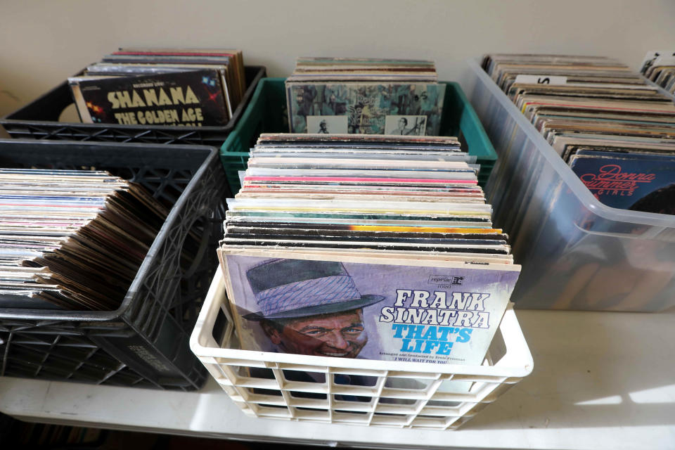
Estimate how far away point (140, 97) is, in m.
0.737
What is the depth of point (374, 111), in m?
0.748
